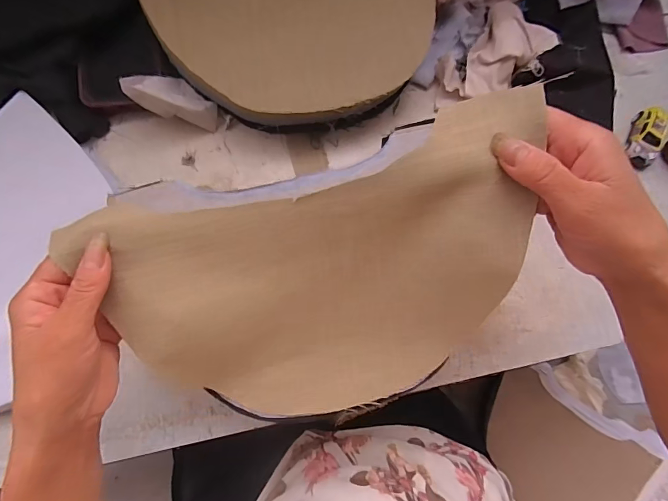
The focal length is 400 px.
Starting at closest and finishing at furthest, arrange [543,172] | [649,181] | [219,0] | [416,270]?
[543,172], [416,270], [219,0], [649,181]

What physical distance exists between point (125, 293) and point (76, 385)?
0.058 m

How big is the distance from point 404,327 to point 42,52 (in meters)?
0.422

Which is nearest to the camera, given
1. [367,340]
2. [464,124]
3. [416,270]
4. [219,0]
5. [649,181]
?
[464,124]

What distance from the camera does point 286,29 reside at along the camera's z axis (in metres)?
0.391

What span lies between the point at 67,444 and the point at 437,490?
0.316 m

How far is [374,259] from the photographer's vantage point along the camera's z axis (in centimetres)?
26.0

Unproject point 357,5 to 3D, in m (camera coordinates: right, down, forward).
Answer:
(0.023, -0.243, 0.399)

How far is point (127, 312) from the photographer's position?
0.812 ft

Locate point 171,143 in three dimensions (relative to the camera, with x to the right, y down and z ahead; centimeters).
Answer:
(-16.7, -10.9, 40.6)

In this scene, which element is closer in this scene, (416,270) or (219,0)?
(416,270)

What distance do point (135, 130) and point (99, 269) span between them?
0.228 meters

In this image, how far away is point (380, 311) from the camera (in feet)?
0.929

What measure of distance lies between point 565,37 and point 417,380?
0.412m

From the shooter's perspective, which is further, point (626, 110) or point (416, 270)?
point (626, 110)

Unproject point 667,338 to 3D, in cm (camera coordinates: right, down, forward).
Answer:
(19.2, 5.1, 23.8)

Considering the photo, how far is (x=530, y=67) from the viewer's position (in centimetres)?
42.5

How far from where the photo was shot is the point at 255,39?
385 millimetres

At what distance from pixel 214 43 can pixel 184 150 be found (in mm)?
105

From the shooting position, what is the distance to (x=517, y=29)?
1.387ft

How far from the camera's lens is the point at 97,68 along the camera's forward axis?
1.305 feet

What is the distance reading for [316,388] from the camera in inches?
11.74

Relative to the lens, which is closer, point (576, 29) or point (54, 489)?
point (54, 489)
